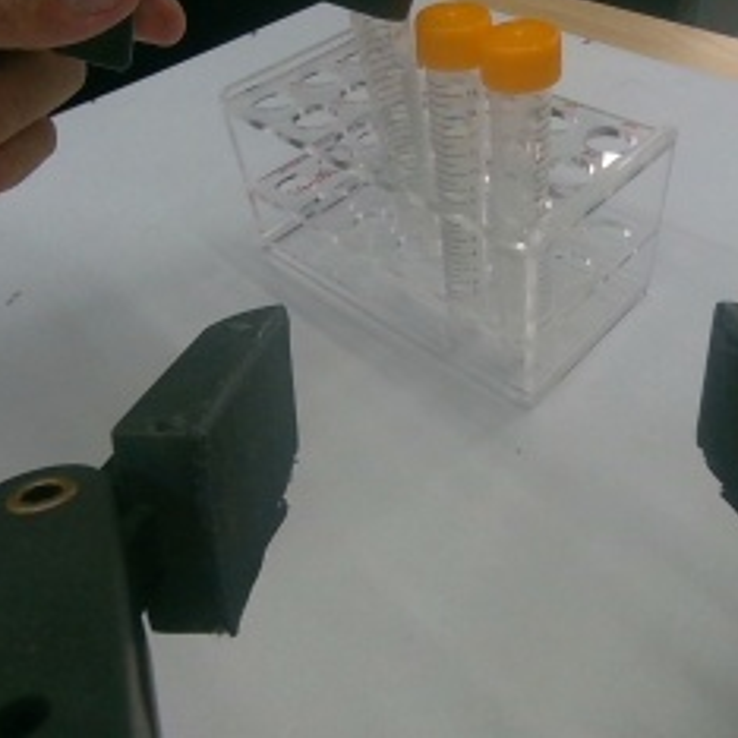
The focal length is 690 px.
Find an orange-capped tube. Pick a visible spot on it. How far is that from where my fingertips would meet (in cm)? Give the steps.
Where the fingertips would meet: at (504, 399), depth ≈ 11.2 cm
Orange-capped tube: at (452, 23), depth ≈ 17.7 cm
Ahead = object depth − fingertip depth = 17.7 − 11.2 = 6.5 cm
Right of the fingertips ≈ -0.8 cm
Down from the fingertips ≈ -9.4 cm
Straight-line distance = √(ahead² + right² + down²) = √(6.5² + (-0.8)² + (-9.4)²) = 11.5 cm
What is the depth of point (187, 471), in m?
0.07
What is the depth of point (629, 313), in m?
0.27
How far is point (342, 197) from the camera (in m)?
0.27
